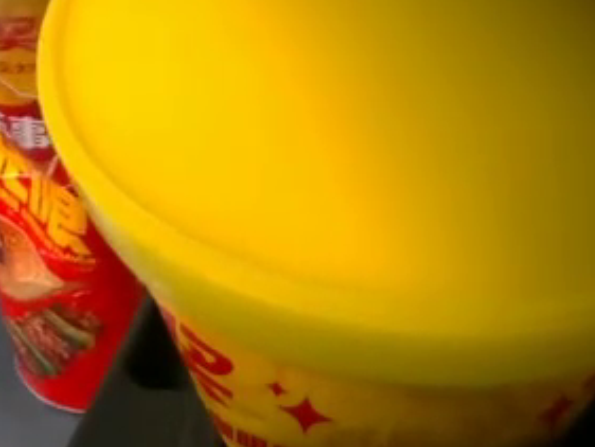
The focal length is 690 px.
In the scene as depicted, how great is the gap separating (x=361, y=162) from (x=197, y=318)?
0.018m

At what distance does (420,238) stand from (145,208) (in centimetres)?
2.0

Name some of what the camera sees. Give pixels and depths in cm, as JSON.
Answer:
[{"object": "held canister", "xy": [416, 100], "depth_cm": 5.7}]

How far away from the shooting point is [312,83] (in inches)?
2.26

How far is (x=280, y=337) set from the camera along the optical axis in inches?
1.97

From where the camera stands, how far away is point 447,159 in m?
0.054

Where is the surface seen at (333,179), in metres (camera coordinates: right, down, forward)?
(0.003, -0.003, 0.053)

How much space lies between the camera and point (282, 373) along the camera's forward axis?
5.6cm

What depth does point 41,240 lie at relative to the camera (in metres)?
0.209

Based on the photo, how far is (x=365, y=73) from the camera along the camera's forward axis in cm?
5.8

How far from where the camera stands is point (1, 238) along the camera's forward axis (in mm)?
223

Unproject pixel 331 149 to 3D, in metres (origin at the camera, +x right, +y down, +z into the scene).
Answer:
(0.003, -0.006, 0.054)

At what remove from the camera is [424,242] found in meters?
0.050
